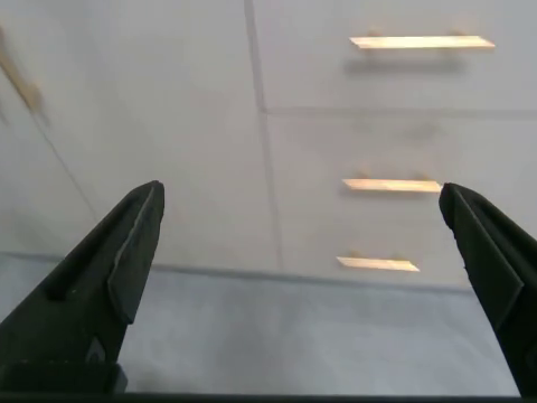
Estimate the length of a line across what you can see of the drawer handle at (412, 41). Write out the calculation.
Real size ≈ 16.2 cm
Endpoints: (352, 41), (490, 41)
Size in pixels = 490 − 352 = 138 px
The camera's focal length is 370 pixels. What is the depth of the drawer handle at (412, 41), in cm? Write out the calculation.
Distance from the camera = focal length × real size / size in pixels = 370 × 16.2 / 138 = 43.4 cm
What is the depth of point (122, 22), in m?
0.484
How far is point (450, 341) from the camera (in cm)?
81.2
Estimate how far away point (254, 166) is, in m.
0.657
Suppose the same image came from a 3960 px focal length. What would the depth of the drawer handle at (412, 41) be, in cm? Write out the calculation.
Distance from the camera = focal length × real size / size in pixels = 3960 × 16.2 / 138 = 464.9 cm
